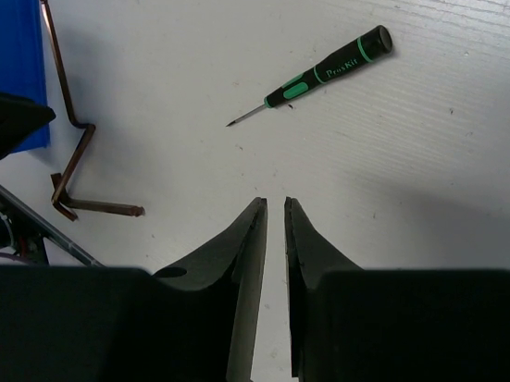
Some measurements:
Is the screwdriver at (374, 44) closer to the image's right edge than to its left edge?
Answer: Yes.
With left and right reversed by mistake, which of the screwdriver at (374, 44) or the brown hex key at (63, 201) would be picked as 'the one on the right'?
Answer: The brown hex key.
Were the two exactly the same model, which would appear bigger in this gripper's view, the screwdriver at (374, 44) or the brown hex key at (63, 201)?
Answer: The screwdriver.
